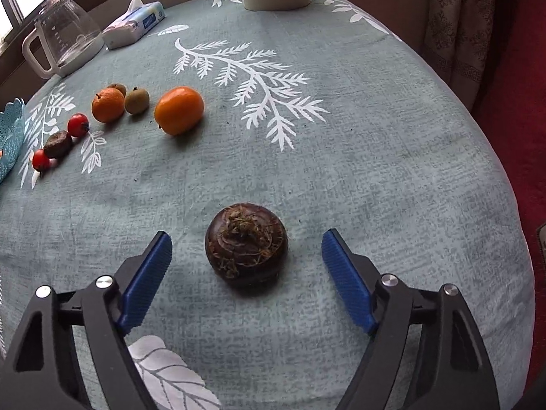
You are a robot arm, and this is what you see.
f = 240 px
Which is the shorter object by length in real life, the small brown fruit at (137, 99) or the big orange at (179, 108)?
1. the big orange
2. the small brown fruit
-> 2.
To get the big orange at (179, 108) over to the dark fruit at (245, 241), would it have to move closer to the camera or farther from the camera?
1. farther
2. closer
-> 2.
Determine whether the dark fruit at (245, 241) is down or up from the big orange at (179, 108) in the image.
1. down
2. up
-> 1.
